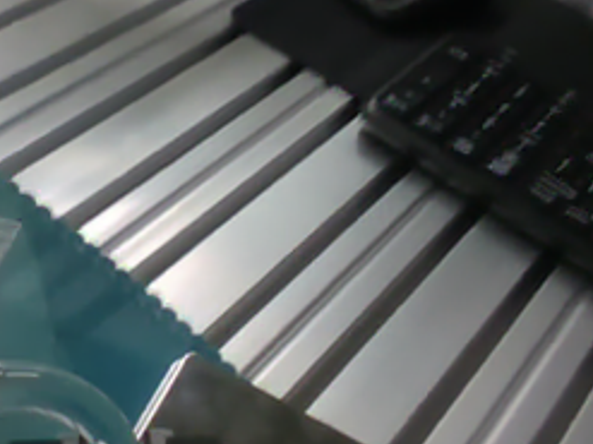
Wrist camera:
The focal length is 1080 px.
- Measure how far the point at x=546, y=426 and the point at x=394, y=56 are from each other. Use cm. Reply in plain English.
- The direct distance between the point at x=546, y=426 and the point at x=394, y=56 works out to 24.3 cm.
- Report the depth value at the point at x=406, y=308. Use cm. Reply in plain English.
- The depth of the point at x=406, y=308 is 48.0 cm.
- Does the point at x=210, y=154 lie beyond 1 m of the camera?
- nope
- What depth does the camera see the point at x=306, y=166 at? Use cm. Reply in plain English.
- From the lens, the point at x=306, y=166 is about 52.9 cm away.
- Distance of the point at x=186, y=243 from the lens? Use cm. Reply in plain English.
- Looking through the camera, the point at x=186, y=243 is about 46.6 cm away.
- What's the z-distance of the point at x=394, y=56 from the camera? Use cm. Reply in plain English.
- The camera sees the point at x=394, y=56 at a depth of 62.2 cm.
